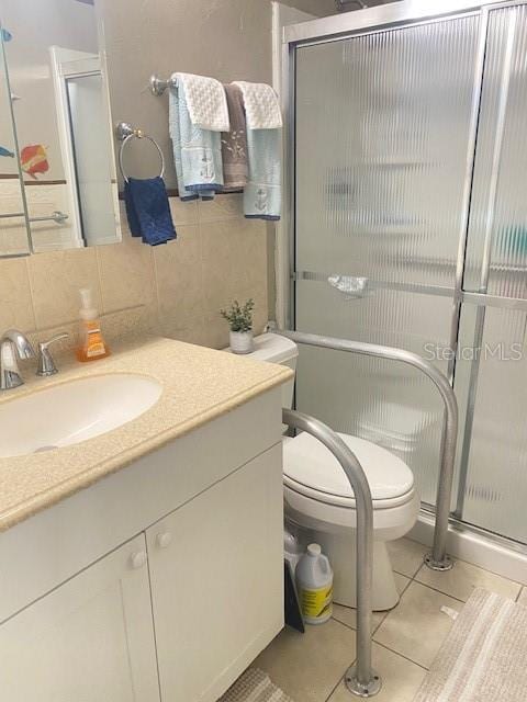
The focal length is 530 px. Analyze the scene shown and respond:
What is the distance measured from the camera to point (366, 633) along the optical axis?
52.4 inches

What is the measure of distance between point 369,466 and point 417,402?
42 cm

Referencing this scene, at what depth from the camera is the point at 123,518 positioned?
2.98 feet

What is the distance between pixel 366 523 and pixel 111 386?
688 mm

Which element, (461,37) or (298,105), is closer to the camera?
(461,37)

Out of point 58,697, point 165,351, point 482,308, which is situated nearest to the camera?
point 58,697

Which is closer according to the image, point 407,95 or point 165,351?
point 165,351

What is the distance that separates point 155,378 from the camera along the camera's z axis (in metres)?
1.21

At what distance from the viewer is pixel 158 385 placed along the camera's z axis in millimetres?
1194

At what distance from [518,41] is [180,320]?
1.21 metres

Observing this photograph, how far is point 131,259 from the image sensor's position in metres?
1.46

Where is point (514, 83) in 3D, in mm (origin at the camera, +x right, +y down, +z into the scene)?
(679, -723, 1424)

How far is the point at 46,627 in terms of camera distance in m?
0.82

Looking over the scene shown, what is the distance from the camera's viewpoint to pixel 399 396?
1932mm

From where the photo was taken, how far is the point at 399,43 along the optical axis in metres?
1.61

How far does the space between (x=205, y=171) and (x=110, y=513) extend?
37.9 inches

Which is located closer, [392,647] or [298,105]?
[392,647]

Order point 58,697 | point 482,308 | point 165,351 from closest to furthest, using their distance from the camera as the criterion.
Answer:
1. point 58,697
2. point 165,351
3. point 482,308

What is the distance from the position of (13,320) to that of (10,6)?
26.3 inches

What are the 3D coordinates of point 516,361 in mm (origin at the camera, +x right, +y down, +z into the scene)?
(782, 32, 1626)

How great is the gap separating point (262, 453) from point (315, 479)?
1.28 ft

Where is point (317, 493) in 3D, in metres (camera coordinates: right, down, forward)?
(0.16, 0.41, 1.50)

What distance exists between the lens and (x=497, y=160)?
1501 millimetres
